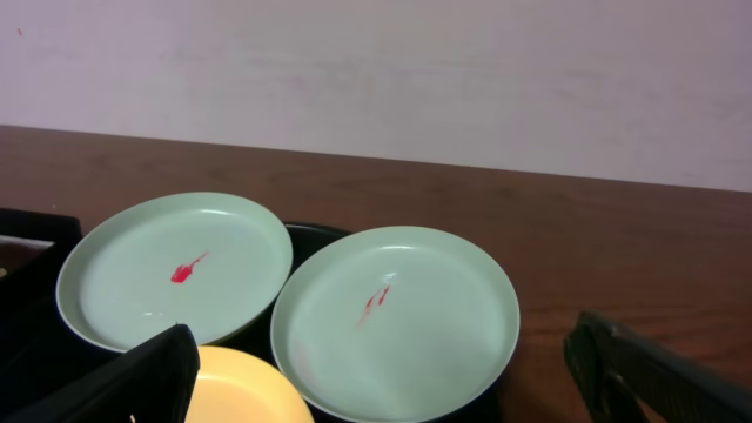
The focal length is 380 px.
The lateral shift required before the jaws line up with the yellow plate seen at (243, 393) is 8.6 cm left.
In the camera picture, the vertical way to aim at the yellow plate is down.
